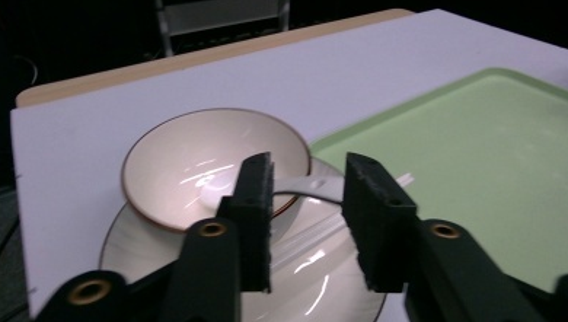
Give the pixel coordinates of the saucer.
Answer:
(153, 242)

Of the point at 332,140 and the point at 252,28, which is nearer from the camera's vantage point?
the point at 332,140

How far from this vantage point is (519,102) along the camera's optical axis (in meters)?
0.41

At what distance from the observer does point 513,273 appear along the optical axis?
0.743 ft

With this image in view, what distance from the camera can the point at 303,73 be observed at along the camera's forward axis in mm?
454

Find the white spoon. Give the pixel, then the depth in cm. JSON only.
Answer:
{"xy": [308, 187], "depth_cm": 16.4}

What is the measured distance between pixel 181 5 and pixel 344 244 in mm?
1753

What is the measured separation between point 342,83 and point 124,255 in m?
0.34

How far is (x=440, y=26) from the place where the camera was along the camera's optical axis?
0.62m

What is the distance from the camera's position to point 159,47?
5.414 ft

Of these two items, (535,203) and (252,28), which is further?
(252,28)

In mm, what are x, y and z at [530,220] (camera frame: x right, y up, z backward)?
(204, -49, -262)

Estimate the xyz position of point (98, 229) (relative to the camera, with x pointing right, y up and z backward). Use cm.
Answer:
(-14.3, -5.3, -24.1)

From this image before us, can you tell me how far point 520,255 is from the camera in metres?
0.24

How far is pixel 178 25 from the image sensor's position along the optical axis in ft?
5.48

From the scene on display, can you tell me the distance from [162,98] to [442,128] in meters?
0.33

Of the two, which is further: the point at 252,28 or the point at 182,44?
the point at 252,28

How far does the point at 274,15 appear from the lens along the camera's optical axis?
1.93m

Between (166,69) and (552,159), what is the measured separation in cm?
51.2
